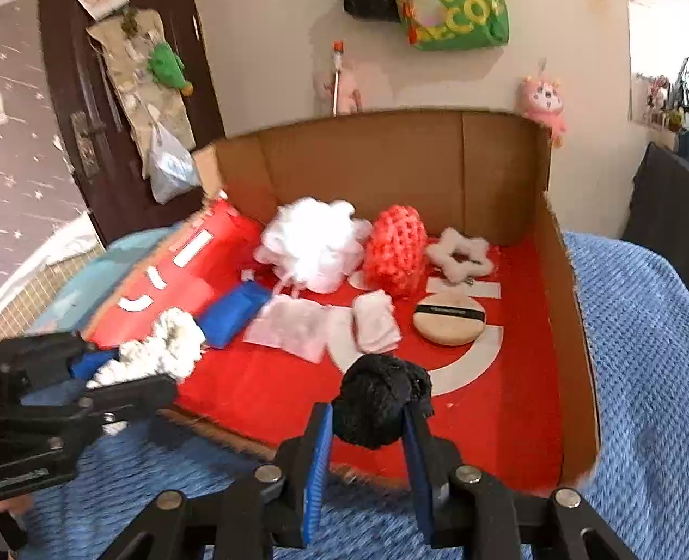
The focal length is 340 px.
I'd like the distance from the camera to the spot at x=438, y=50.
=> The depth of the spot at x=438, y=50 is 869mm.
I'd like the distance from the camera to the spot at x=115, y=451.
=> The depth of the spot at x=115, y=451 is 193mm.
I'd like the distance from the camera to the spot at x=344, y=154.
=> The depth of the spot at x=344, y=154 is 315mm.
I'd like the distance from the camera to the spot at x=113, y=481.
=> The depth of the spot at x=113, y=481 is 171mm.
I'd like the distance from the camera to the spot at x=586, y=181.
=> The depth of the spot at x=586, y=181 is 944mm.
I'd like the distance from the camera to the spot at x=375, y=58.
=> The depth of the spot at x=375, y=58 is 1014mm.
